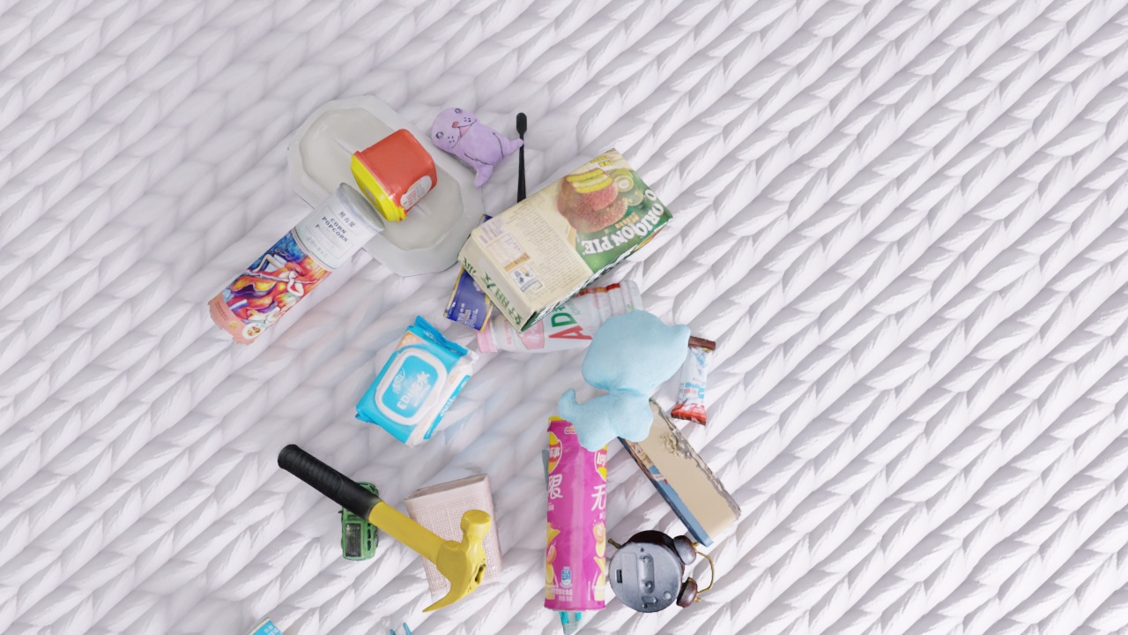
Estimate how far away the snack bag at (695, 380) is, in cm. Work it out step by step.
Edges: (707, 339), (687, 420)
Physical size parallel to the image plane: about 10.0 cm
Size in the image = sqrt((707 - 687)^2 + (420 - 339)^2) = 83 px
Focal length: about 810 px
Distance from the camera = focal length * physical size / size in the image = 810 * 10.0 / 83 = 97.6 cm
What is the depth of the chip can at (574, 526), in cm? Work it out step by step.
Edges: (568, 421), (567, 611)
Physical size parallel to the image plane: about 21.5 cm
Size in the image = sqrt((568 - 567)^2 + (611 - 421)^2) = 190 px
Distance from the camera = focal length * physical size / size in the image = 810 * 21.5 / 190 = 91.7 cm
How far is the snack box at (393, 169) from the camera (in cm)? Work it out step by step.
Edges: (353, 153), (407, 216)
Physical size parallel to the image plane: about 9.5 cm
Size in the image = sqrt((407 - 353)^2 + (216 - 153)^2) = 83 px
Distance from the camera = focal length * physical size / size in the image = 810 * 9.5 / 83 = 92.7 cm
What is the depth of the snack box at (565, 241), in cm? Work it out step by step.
Edges: (483, 291), (641, 178)
Physical size parallel to the image plane: about 22.0 cm
Size in the image = sqrt((641 - 483)^2 + (291 - 178)^2) = 194 px
Distance from the camera = focal length * physical size / size in the image = 810 * 22.0 / 194 = 91.9 cm
